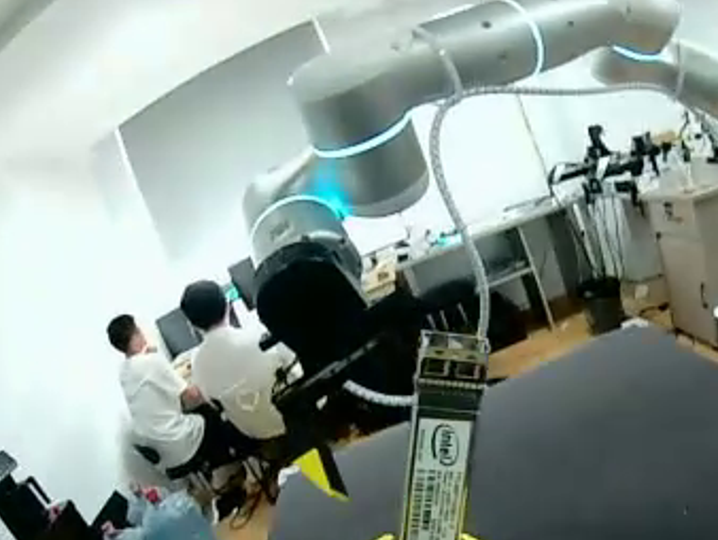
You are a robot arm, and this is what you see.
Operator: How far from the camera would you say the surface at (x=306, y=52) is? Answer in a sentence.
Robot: The surface at (x=306, y=52) sits 286.2 cm from the camera.
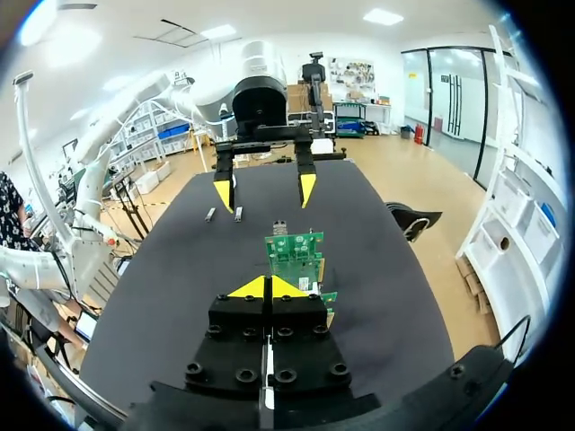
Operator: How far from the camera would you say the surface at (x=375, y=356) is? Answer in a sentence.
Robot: The surface at (x=375, y=356) sits 17.8 cm from the camera.
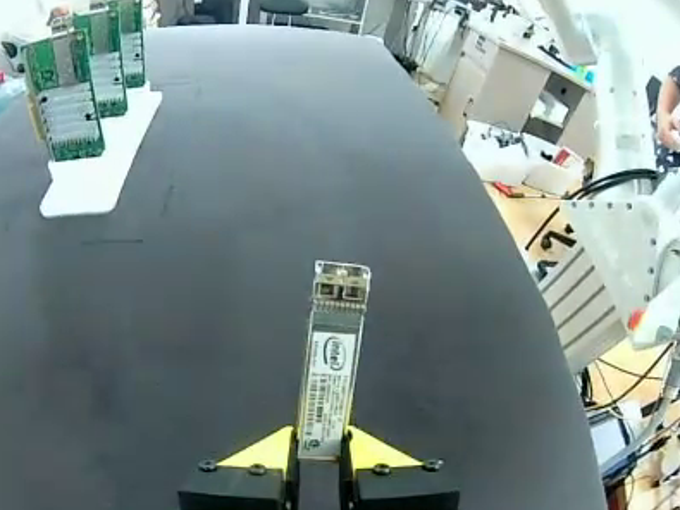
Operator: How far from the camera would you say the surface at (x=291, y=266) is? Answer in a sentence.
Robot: The surface at (x=291, y=266) sits 26.5 cm from the camera.
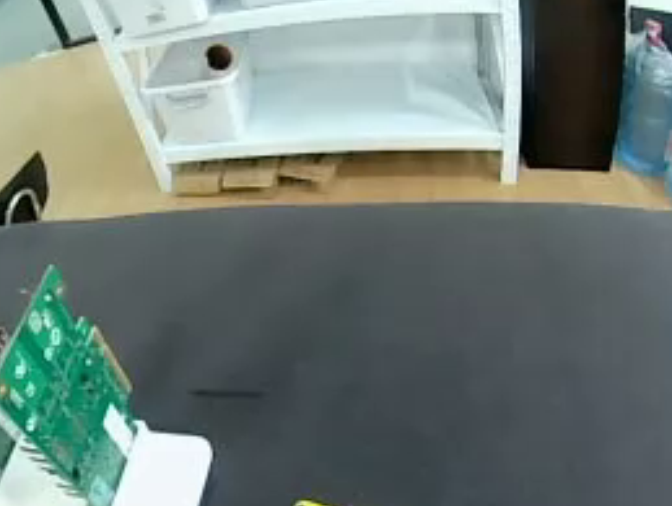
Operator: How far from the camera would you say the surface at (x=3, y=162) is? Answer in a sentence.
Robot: The surface at (x=3, y=162) sits 206.9 cm from the camera.
